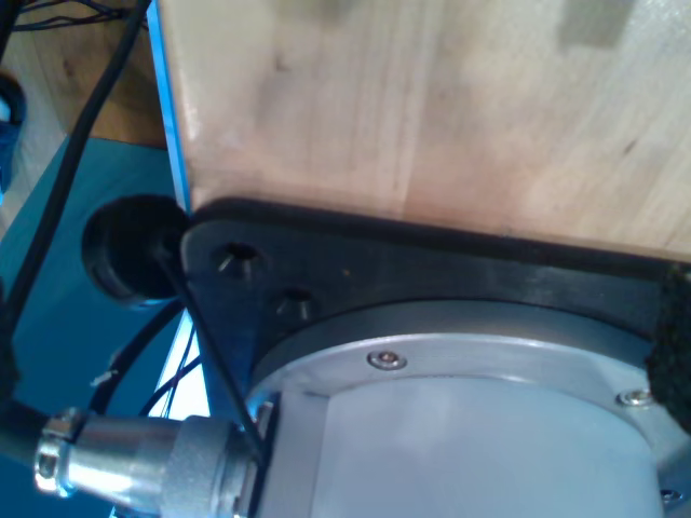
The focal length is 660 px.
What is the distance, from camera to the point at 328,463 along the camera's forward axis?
138 mm

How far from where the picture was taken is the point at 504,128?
0.108 meters

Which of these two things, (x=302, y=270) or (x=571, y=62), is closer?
(x=571, y=62)

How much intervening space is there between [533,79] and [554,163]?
0.017 metres

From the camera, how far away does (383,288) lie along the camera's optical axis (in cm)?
13.4

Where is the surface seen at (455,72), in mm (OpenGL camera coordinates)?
(17, 29, -101)

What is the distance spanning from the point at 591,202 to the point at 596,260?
0.013 meters

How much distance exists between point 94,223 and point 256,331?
0.042 meters

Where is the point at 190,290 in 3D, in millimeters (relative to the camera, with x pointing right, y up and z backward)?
(-33, -6, -141)

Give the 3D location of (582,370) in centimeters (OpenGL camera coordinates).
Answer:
(4.9, -2.2, -13.6)

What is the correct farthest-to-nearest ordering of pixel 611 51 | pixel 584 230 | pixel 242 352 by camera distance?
pixel 242 352
pixel 584 230
pixel 611 51

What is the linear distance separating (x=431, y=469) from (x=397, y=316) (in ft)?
0.098

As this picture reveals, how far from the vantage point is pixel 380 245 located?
124 mm

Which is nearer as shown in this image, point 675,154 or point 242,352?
point 675,154

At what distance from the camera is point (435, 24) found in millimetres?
96

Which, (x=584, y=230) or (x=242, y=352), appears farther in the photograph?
(x=242, y=352)

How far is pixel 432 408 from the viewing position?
0.134 m

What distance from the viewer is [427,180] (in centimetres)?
11.8

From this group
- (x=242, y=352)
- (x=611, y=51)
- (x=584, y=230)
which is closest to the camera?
(x=611, y=51)

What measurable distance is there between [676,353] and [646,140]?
0.043 metres

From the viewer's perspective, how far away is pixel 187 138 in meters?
0.118

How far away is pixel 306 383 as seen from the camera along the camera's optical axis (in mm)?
153

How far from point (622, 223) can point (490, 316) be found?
2.9cm
